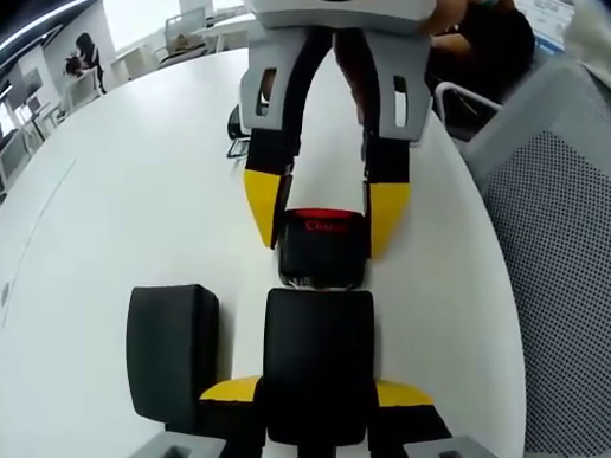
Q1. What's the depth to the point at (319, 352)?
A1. approx. 93 mm

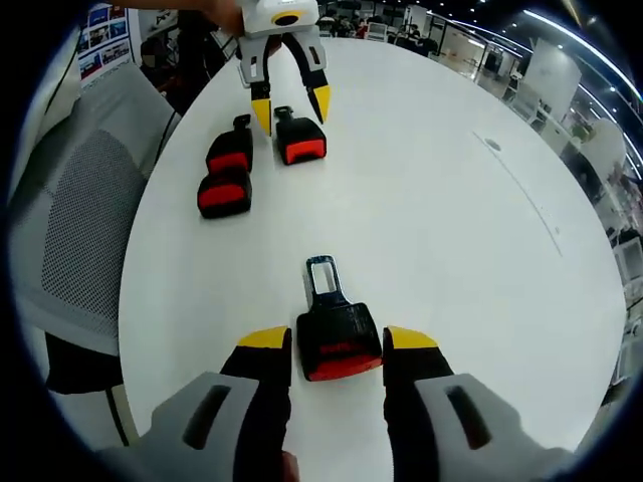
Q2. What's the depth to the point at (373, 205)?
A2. approx. 210 mm

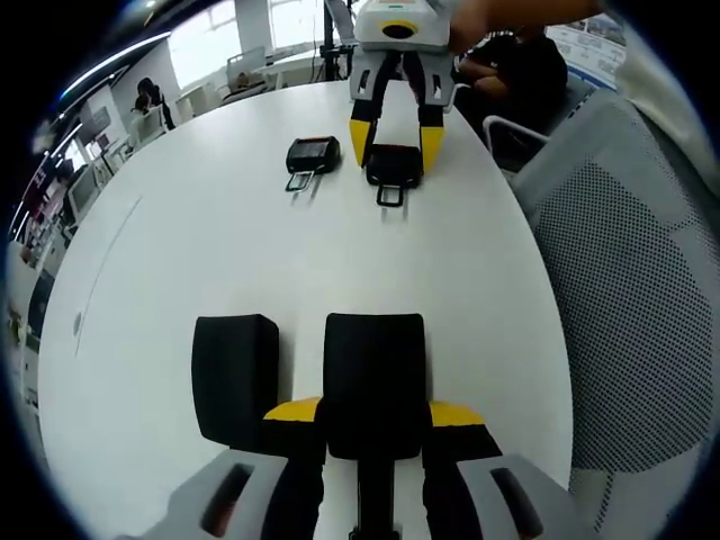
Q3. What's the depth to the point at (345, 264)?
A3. approx. 165 mm

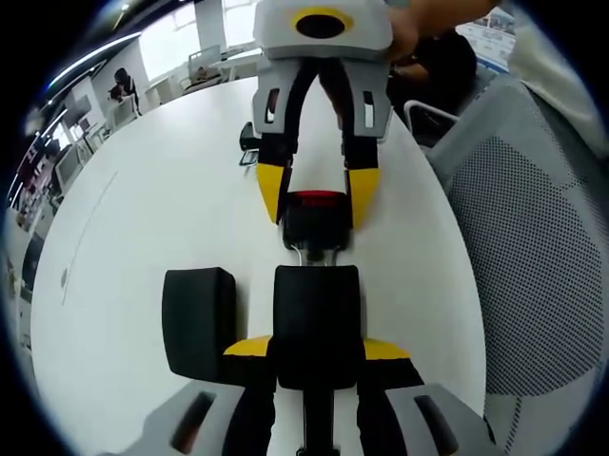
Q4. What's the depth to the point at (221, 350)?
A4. approx. 100 mm

